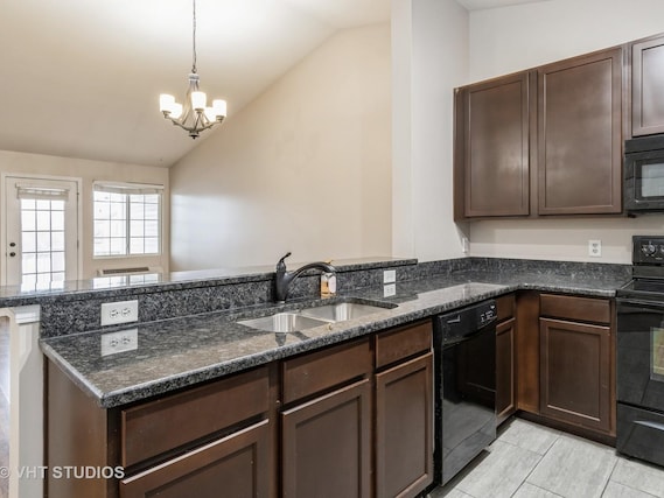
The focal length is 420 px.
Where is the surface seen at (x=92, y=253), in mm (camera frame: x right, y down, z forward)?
(-3765, 74, 6663)

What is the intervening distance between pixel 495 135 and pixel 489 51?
799mm

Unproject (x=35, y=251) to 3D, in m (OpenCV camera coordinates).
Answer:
(-4.30, 0.03, 6.14)

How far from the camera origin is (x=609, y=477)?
2.09 meters

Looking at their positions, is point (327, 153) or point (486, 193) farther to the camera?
point (327, 153)

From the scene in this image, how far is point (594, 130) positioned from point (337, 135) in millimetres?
2302

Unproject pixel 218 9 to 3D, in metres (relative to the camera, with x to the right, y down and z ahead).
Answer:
(-1.03, -2.18, 3.86)

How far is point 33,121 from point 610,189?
6031 mm

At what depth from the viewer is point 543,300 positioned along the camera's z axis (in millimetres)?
2488

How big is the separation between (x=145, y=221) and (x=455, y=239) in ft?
18.9

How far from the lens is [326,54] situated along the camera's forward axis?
14.5ft

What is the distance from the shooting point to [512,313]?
252 cm

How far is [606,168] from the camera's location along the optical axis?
2.54 metres

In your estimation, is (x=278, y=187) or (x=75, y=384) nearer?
(x=75, y=384)

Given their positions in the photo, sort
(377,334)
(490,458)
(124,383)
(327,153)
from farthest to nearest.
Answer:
1. (327,153)
2. (490,458)
3. (377,334)
4. (124,383)

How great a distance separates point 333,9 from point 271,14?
61 cm

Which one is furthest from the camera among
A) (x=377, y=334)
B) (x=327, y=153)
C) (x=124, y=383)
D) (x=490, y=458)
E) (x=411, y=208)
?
(x=327, y=153)

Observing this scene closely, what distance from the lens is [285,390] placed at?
1.28 m

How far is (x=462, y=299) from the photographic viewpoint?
2054 mm

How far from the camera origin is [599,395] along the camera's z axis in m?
2.33

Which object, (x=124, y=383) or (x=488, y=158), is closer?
(x=124, y=383)

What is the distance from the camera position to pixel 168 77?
15.7 feet

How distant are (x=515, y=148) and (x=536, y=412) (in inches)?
67.3
